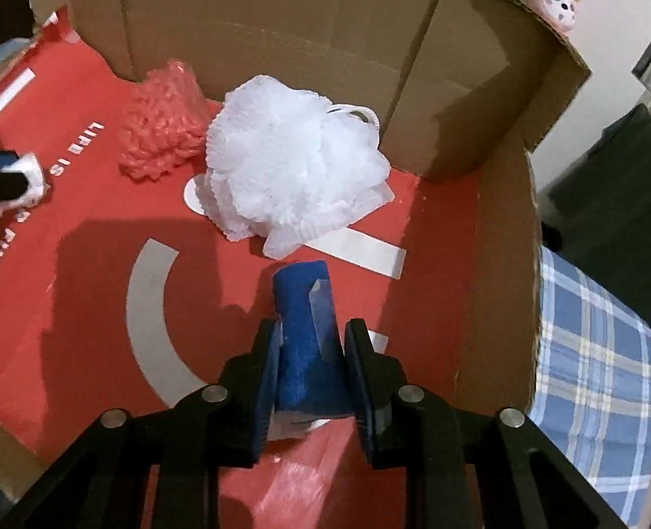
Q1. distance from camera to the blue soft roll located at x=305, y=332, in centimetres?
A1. about 11.6 centimetres

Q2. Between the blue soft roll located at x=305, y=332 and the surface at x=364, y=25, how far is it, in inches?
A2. about 6.2 inches

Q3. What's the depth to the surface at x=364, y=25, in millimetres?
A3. about 146 millimetres

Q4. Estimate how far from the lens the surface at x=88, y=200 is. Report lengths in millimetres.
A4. about 169 millimetres

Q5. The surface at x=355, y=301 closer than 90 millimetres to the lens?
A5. no

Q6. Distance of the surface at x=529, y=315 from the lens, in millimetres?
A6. about 106 millimetres

